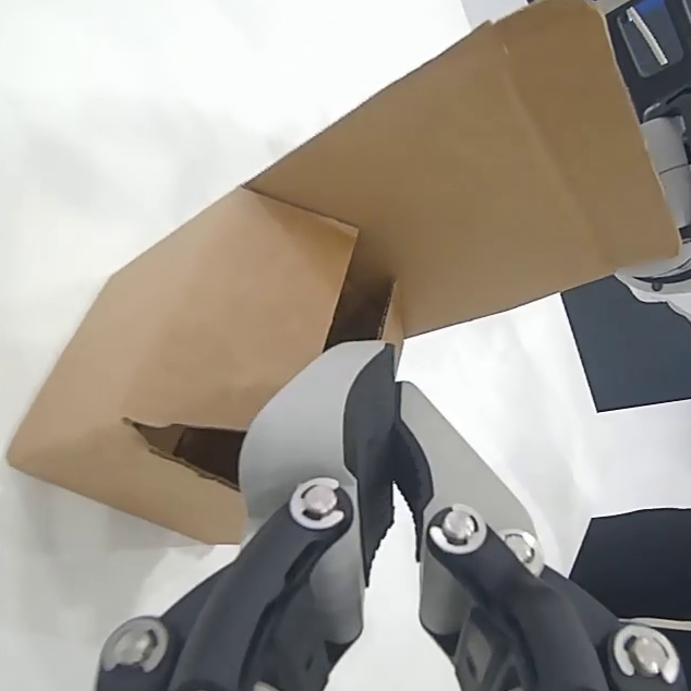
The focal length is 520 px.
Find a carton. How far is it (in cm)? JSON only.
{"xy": [496, 179], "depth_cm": 13.2}
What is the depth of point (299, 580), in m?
0.076
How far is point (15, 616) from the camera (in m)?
0.155
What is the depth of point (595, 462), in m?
0.594
